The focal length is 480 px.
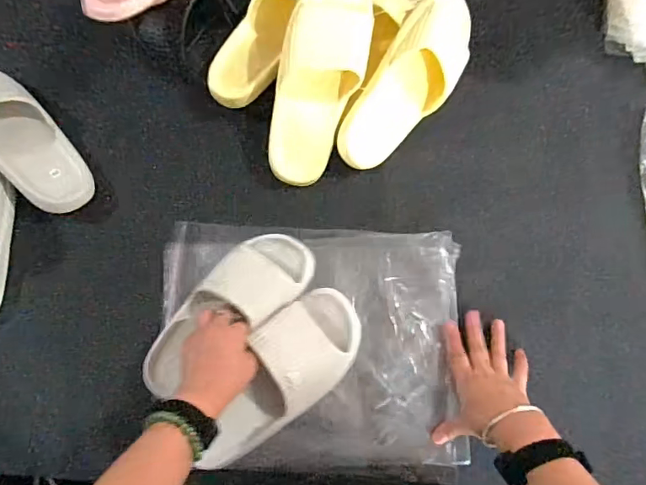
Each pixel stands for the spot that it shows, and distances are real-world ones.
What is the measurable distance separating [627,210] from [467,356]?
292mm

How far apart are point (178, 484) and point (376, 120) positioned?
497 mm

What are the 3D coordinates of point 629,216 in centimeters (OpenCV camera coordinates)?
(39.6, -2.9, 67.7)

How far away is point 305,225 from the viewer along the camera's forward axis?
2.297ft

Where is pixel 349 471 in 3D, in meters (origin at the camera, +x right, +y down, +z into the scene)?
(0.033, 0.289, 0.584)

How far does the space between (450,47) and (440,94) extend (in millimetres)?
58

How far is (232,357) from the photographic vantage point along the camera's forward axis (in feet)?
1.73

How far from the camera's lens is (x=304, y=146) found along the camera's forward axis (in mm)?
669

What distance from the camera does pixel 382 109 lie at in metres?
0.67

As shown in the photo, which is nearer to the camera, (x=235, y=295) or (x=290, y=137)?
(x=235, y=295)

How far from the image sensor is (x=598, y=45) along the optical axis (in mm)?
737

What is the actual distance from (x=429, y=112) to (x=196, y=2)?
1.143ft

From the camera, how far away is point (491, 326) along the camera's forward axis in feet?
2.07

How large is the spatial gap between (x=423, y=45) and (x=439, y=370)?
0.41m

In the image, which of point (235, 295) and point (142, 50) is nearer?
point (235, 295)

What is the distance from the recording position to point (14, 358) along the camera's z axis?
2.181 feet

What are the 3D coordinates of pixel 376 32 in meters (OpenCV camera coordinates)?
(0.065, -0.268, 0.672)

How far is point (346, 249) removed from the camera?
25.89 inches

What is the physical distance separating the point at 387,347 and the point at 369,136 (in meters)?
0.28

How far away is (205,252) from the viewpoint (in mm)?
662
